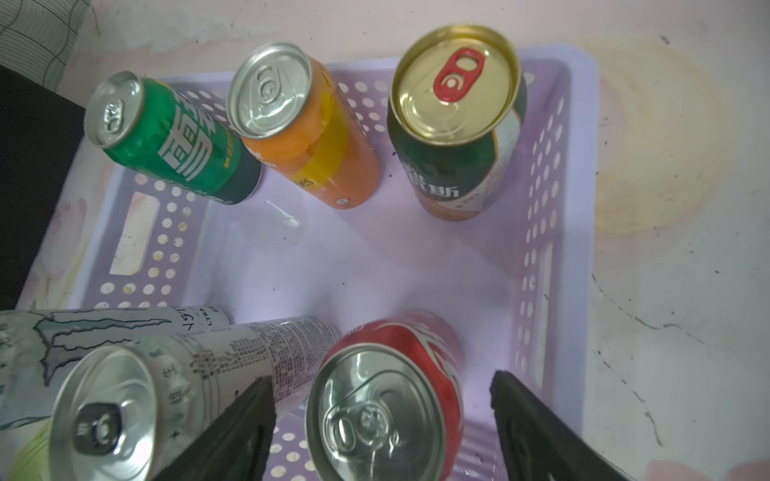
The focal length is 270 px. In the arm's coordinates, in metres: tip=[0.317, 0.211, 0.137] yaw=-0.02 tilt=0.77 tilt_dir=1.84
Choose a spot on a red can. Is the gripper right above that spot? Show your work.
Red can: pixel (387, 400)
Spot straight below the gripper: (385, 387)
Offset right in the image ≈ 0.001 m
Offset up in the image ≈ -0.004 m
Image right, in the arm's axes = (cos(yaw), sin(yaw)) = (cos(-0.02), sin(-0.02)) = (1.000, -0.020)
Image up, in the arm's axes = (-sin(yaw), cos(yaw)) = (0.020, 1.000)
Move = offset right * image right + offset up * image up = 0.001 * (1.000, -0.020) + (-0.004) * (0.020, 1.000) = (0.001, -0.004) m
Goal = tip + move = (0.317, 0.211) + (0.001, -0.004) = (0.318, 0.207) m
Distance to move = sqrt(0.001^2 + (-0.004)^2) = 0.004 m
Lined up (within 0.02 m)? 0.004 < 0.02, so yes
